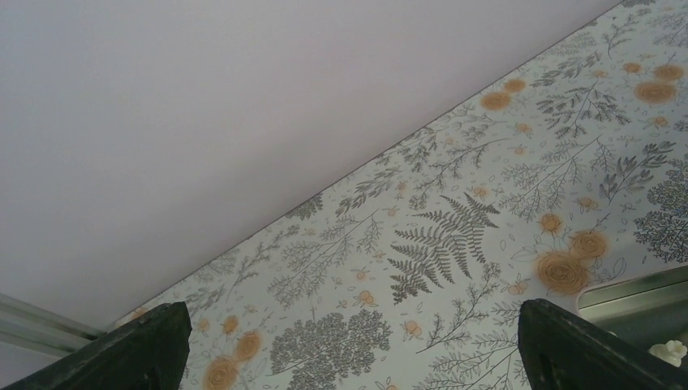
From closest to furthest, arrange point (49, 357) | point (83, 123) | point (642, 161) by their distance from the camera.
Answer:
point (83, 123), point (642, 161), point (49, 357)

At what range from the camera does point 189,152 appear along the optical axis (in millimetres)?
394

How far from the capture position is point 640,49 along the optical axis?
1.561 ft

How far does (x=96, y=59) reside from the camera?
0.31m

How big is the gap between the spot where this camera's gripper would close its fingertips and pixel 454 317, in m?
0.28

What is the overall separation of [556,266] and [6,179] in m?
0.53

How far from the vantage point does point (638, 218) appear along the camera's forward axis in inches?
13.46

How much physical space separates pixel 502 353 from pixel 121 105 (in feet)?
1.39

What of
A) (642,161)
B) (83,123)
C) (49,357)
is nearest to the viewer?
(83,123)

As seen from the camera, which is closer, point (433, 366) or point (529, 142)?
point (433, 366)

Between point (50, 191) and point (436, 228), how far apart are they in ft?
1.34

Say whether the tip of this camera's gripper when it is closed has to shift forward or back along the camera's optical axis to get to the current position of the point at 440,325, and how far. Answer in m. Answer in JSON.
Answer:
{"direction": "forward", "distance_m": 0.243}

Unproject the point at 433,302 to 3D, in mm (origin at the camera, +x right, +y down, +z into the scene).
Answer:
(89, 109, 353)

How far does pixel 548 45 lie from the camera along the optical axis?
1.819ft

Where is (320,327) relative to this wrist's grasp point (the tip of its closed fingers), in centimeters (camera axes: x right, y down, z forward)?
(-2.8, 10.7, 27.9)

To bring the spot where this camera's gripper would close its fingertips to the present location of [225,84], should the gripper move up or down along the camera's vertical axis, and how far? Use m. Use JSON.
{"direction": "up", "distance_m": 0.150}

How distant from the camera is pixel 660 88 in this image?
428 mm

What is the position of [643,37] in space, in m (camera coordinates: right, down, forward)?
(0.418, -0.219, 0.488)

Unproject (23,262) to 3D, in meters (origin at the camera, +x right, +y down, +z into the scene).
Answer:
(-0.350, 0.074, 0.378)

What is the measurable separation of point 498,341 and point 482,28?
0.39 meters

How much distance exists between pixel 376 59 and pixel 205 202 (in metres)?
0.28

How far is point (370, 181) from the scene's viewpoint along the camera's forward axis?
47.9 centimetres

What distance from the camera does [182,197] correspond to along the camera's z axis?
1.383ft

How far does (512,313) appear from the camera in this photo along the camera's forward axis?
325 millimetres

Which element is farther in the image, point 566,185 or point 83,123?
point 566,185

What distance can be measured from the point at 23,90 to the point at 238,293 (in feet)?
0.94

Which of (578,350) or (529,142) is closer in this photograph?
(578,350)
